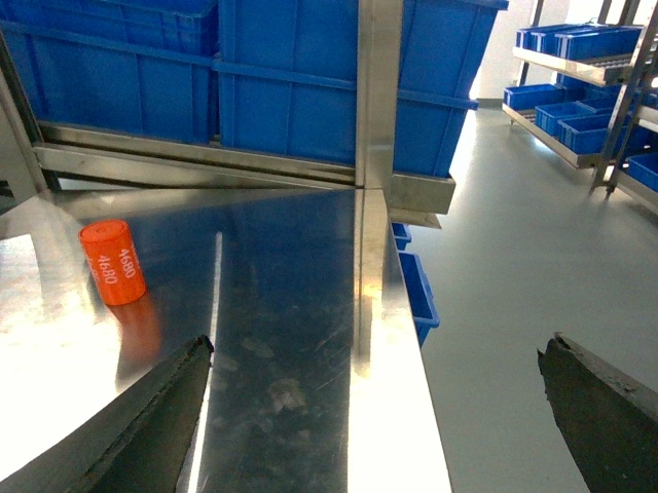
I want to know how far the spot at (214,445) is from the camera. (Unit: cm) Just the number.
30.7

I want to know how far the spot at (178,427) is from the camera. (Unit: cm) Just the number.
8.8

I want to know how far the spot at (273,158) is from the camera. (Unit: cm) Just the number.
77.5

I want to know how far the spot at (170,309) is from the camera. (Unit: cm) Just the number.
44.6

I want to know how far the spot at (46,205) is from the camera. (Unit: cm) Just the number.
68.3

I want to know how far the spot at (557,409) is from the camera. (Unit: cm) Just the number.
9.1

